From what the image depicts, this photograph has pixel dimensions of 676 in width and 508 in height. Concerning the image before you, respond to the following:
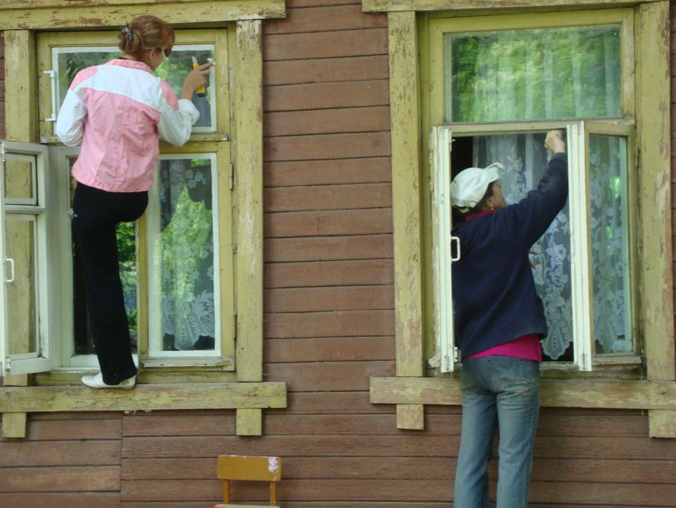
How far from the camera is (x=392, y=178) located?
9.30 m

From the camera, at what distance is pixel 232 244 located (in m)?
9.59

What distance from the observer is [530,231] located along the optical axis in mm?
8297

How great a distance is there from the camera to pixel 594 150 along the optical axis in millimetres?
9391

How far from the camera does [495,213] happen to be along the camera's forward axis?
8.41 metres

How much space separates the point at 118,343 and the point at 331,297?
1.10 metres

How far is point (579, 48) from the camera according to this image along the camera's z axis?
31.0ft

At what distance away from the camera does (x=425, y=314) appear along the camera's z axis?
9.40 m

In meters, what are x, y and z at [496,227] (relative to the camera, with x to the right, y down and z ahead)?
(0.71, -0.12, 8.35)

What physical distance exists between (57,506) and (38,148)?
1858 mm

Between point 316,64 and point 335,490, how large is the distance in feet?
7.08

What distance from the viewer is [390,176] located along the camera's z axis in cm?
934

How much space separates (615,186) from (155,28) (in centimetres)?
242

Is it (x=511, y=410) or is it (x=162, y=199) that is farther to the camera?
(x=162, y=199)

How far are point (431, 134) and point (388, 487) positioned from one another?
182 centimetres

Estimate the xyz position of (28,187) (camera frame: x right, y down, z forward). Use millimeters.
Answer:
(-1579, -338, 9546)

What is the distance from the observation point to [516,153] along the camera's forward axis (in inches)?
378

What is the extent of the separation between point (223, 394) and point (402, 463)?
96 centimetres

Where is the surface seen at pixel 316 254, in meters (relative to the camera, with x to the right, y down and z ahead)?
(-0.11, 0.00, 9.46)
